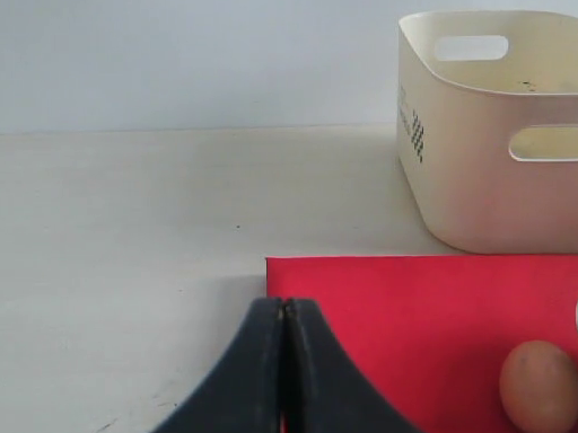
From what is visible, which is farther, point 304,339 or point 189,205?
point 189,205

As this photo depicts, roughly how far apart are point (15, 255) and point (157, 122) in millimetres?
284

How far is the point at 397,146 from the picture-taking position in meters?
0.60

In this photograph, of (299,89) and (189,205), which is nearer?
(189,205)

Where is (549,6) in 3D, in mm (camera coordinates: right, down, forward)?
(303, -245, 645)

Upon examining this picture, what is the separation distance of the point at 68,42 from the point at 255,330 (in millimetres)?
651

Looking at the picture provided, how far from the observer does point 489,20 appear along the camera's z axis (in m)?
0.59

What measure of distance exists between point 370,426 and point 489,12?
1.990 ft

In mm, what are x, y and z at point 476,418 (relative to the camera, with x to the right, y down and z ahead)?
(106, 114, 323)

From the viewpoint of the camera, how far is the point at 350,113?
713 mm

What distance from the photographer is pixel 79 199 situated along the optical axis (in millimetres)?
565

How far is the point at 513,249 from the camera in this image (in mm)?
461

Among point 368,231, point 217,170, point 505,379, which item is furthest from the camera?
point 217,170

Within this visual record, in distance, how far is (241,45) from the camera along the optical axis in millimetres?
661

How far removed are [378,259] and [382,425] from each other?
378 millimetres

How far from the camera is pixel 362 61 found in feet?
2.22

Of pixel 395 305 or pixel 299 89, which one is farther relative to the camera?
pixel 299 89

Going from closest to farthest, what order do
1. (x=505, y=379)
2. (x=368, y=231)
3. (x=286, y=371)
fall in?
(x=286, y=371) < (x=505, y=379) < (x=368, y=231)

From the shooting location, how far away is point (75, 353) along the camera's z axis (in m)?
0.38

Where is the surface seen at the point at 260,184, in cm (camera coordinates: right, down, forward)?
(-3.0, -3.4, 58.2)

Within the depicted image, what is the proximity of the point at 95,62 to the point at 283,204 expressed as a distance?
0.31m

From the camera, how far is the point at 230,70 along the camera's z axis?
677mm

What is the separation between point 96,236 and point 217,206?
11.5 centimetres
